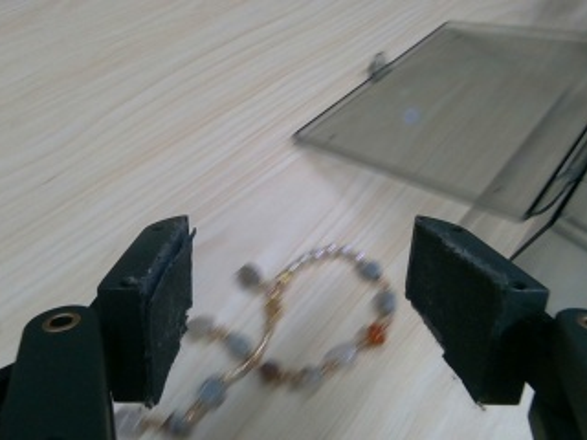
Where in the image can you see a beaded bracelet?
[294,336]

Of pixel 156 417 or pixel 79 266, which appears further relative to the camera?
pixel 79 266

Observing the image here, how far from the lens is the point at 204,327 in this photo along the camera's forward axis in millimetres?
164

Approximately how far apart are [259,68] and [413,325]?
19.0cm

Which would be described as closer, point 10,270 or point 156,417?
point 156,417

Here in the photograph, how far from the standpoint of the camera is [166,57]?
267 millimetres

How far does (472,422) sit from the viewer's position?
15.5cm

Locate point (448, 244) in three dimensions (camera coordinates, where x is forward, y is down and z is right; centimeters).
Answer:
(8.8, 0.5, 3.3)

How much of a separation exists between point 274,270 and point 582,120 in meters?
0.23

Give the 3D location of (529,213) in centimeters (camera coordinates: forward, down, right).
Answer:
(21.6, -0.3, 12.3)

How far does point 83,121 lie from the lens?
225mm

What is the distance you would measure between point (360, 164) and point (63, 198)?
158 millimetres

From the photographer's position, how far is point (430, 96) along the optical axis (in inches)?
10.50

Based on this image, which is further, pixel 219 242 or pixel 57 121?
pixel 57 121

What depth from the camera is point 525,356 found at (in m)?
0.07

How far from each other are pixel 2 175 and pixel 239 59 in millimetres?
162

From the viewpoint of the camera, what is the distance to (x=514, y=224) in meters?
0.21

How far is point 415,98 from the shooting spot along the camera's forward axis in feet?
0.87
